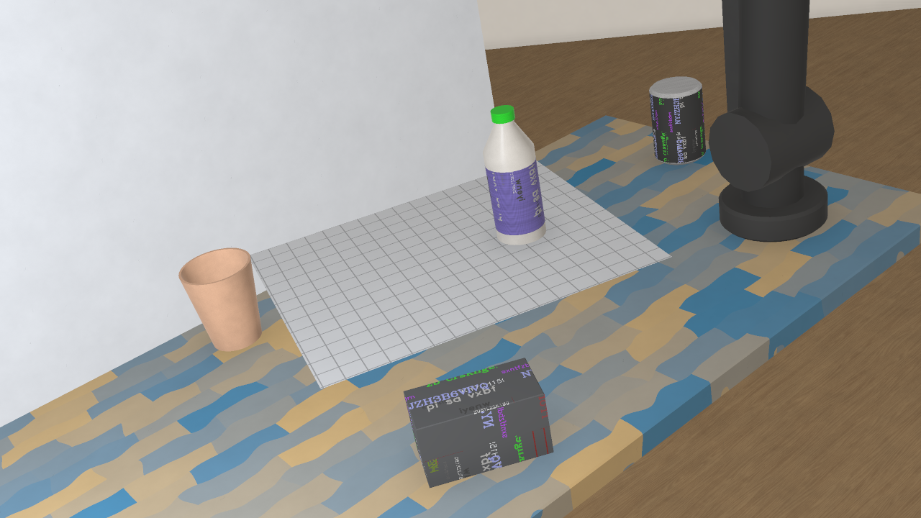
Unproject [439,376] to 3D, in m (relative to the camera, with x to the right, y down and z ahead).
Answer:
(-0.023, 0.130, 1.168)

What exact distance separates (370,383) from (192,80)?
0.650m

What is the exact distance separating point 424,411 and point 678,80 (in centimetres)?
73.9

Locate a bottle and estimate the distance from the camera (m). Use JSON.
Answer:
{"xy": [513, 180], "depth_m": 1.353}

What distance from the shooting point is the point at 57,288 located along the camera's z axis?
1.544m

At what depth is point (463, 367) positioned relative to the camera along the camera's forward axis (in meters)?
1.175

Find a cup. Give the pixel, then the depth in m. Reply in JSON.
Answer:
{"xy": [224, 297], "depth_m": 1.242}

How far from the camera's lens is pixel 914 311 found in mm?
2363

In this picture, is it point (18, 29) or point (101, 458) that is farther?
point (18, 29)

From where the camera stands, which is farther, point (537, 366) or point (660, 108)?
point (660, 108)

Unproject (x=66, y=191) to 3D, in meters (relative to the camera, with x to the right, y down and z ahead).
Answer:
(-0.564, -0.097, 1.511)

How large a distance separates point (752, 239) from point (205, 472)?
27.71 inches

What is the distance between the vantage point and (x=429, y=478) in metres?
1.003

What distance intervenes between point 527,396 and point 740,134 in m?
0.470

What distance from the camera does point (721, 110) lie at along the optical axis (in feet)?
11.539

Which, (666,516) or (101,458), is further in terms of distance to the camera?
(666,516)

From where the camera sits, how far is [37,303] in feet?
5.024

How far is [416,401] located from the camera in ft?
3.321

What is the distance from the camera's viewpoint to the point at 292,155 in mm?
1734
